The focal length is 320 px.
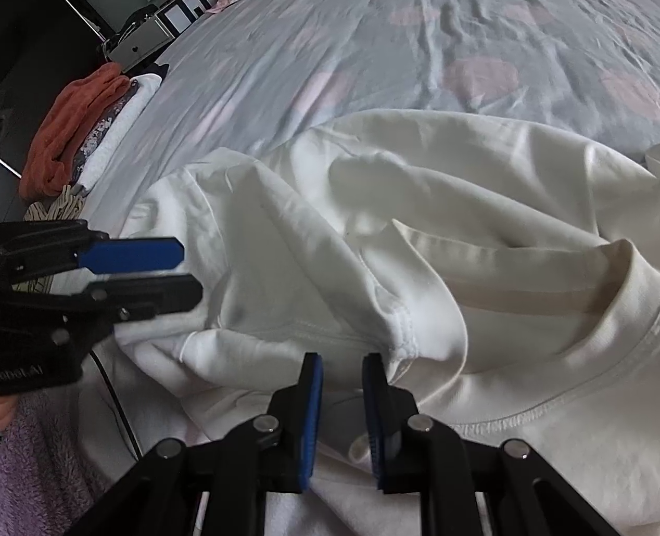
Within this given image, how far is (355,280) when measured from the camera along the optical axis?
4.52 inches

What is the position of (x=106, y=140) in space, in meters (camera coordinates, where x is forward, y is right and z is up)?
(0.443, -0.407, 0.233)

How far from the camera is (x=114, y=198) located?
36.0 cm

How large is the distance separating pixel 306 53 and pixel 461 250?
330 millimetres

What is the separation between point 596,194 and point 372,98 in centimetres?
19.3

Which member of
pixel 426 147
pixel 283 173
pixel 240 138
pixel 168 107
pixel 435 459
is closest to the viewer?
pixel 435 459

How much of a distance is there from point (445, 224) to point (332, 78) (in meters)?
0.22

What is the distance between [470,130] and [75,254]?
0.724ft

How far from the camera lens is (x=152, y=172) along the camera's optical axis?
33.4 centimetres

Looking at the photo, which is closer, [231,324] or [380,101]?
[231,324]

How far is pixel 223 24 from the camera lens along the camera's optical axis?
1.994 ft

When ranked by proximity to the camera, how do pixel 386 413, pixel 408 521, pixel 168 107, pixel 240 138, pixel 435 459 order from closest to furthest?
1. pixel 435 459
2. pixel 386 413
3. pixel 408 521
4. pixel 240 138
5. pixel 168 107

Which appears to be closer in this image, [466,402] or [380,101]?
[466,402]

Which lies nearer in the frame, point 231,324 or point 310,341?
point 310,341

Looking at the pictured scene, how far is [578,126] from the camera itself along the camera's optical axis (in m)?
0.16

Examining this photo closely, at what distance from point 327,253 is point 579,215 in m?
0.12

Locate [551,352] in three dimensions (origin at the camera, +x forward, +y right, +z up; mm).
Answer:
(103, 89, -33)

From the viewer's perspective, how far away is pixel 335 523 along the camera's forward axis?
0.410 ft

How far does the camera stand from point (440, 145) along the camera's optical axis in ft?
0.54

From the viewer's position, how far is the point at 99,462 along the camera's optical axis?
194 mm

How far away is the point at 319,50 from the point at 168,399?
1.295 ft

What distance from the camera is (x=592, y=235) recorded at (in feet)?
0.35

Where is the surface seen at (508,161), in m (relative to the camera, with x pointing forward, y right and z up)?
(0.137, 0.089, 0.055)
